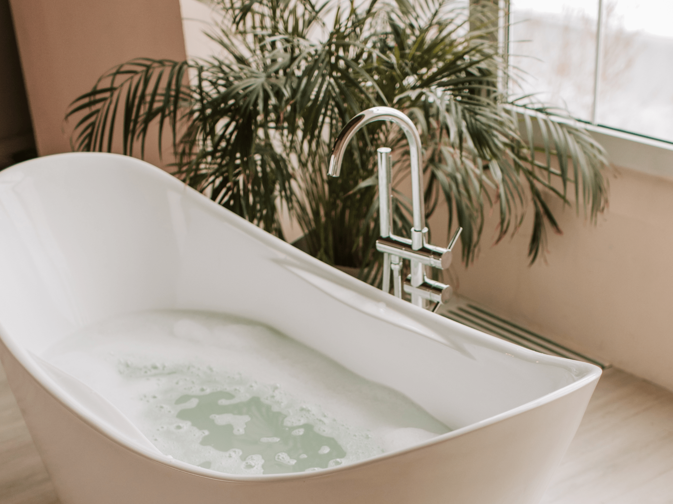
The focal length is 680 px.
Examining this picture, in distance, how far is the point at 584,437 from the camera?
1.92 m

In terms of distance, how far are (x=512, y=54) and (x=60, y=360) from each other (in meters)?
1.78

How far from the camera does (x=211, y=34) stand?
8.83 feet

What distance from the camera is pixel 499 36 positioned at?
2.48 m

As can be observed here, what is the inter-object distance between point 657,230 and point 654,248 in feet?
0.19

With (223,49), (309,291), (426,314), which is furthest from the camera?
(223,49)

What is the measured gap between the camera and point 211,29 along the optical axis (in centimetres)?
266

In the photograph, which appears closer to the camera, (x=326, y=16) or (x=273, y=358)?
(x=273, y=358)

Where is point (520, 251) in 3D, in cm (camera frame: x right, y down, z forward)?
(68, 0, 252)

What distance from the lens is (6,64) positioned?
3.08m

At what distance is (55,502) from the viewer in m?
1.73

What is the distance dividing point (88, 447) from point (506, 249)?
1768 mm

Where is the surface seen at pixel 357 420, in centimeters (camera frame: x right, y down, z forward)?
(5, 41, 165)

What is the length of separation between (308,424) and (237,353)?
429mm

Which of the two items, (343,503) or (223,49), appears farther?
(223,49)

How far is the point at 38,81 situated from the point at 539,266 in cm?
202

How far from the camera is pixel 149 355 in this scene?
2007 millimetres

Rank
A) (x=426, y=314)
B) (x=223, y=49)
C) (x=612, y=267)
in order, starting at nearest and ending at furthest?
(x=426, y=314), (x=612, y=267), (x=223, y=49)

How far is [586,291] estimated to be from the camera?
2.33 metres

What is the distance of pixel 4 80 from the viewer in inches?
122

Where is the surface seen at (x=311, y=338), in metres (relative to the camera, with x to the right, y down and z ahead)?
(-0.07, 0.24, 1.92)

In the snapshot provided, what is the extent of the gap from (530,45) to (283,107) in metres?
1.08

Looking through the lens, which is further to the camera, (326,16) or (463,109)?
(326,16)
